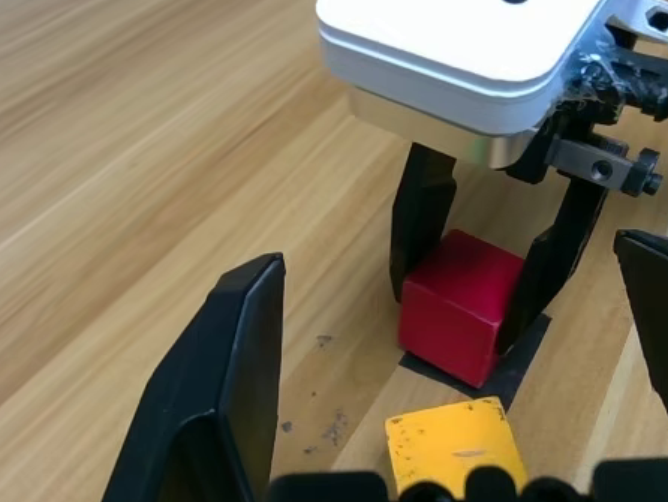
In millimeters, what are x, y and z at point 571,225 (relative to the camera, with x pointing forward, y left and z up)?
(188, -78, 8)

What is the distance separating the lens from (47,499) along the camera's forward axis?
0.227m

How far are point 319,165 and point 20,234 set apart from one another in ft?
0.544

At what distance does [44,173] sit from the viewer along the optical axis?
14.30 inches

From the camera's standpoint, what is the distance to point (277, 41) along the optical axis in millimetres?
445

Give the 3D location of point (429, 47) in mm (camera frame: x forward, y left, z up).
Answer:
(130, -21, 46)

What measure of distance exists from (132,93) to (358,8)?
1.012ft

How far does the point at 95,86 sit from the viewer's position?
420 millimetres

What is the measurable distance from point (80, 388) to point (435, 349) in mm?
150

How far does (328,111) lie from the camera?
1.251 ft

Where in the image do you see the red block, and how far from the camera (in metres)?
[457,304], 0.218 metres

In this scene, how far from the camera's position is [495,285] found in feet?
0.731

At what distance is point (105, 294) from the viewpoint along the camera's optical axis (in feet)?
0.969

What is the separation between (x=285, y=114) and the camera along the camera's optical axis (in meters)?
0.383

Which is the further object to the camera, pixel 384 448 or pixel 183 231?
pixel 183 231

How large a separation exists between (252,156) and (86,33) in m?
0.212

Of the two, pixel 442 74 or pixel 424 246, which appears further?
pixel 424 246
